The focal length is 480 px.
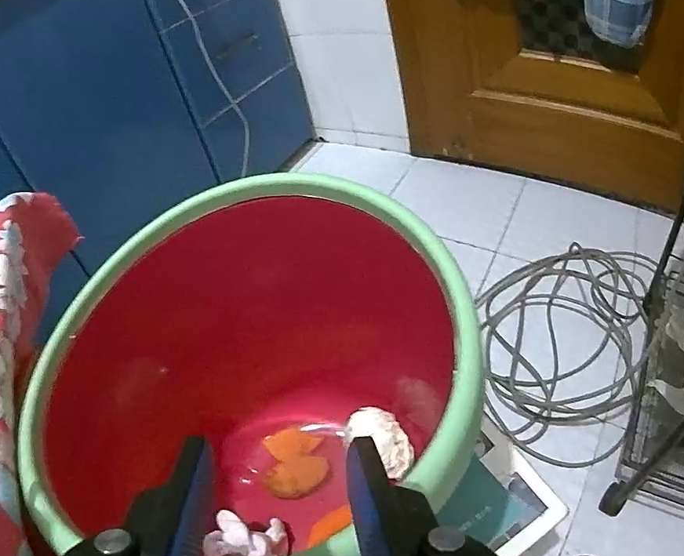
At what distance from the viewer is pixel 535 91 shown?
0.950 metres

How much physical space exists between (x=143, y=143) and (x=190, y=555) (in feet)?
3.077

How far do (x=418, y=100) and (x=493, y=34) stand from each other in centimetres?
27.3

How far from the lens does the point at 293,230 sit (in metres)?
0.311

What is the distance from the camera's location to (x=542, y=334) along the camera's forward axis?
2.666 ft

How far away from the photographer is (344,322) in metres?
0.360

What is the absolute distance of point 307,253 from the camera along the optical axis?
322 mm

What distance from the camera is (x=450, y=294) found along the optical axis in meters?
0.222

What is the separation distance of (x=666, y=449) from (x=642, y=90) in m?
0.741

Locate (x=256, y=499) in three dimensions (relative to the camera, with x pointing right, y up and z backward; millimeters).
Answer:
(-74, -200, -397)

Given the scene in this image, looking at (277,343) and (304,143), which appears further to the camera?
(304,143)

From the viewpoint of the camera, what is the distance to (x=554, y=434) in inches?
26.83

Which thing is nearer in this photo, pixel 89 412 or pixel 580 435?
pixel 89 412

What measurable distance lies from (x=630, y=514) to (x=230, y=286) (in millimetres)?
656

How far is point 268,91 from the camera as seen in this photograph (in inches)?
45.37

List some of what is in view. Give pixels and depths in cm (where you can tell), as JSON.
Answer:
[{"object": "coiled grey cable", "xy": [562, 341]}, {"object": "wooden door", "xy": [523, 67], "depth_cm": 92.1}, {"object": "pinkish-white wad", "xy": [245, 541], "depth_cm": 33.3}, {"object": "crumpled white paper ball", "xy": [386, 435]}]

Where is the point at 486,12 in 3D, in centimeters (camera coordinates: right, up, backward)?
(31.5, 55.9, -87.1)

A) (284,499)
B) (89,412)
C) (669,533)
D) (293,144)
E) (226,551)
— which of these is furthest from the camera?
(293,144)
